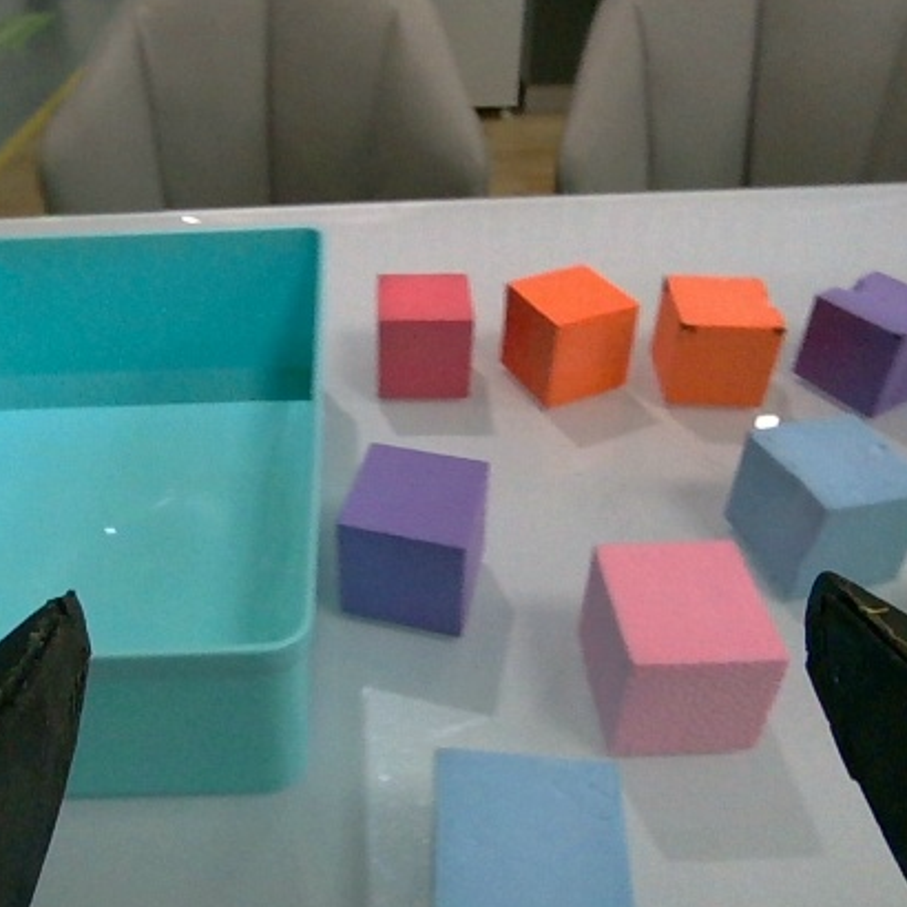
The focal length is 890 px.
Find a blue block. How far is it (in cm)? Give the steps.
Pixel: (532, 839)
Endpoints: (436, 831), (624, 831)
Apparent span = 624 - 436 = 188 px
True span ≈ 5.8 cm
Distance = focal length * true span / apparent span = 890 * 5.8 / 188 = 27.5 cm
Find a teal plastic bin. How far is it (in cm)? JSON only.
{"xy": [69, 412], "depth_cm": 57.0}
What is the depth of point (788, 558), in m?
0.418
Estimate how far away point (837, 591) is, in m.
0.095
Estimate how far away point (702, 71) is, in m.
0.961
